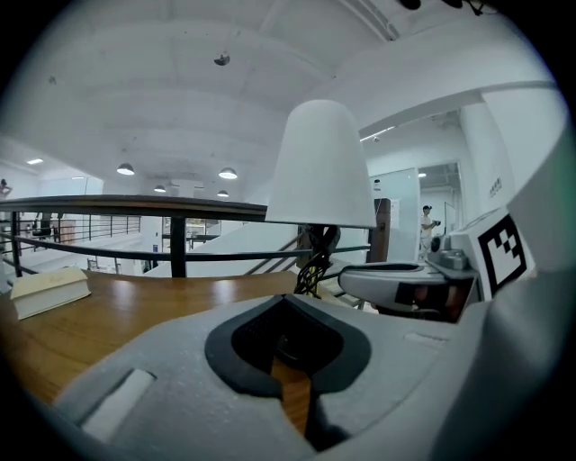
* **the point at (x=405, y=190) observed depth:** 239 cm
* **the point at (x=384, y=118) depth value:** 106 cm
* **depth reading for the shade located at (x=319, y=166):** 14 cm
* **measured distance the shade located at (x=319, y=166) to the point at (x=242, y=272):** 228 cm
* **estimated depth of the point at (x=242, y=272):** 214 cm
* **camera-to-point at (x=237, y=217) distance:** 58 cm
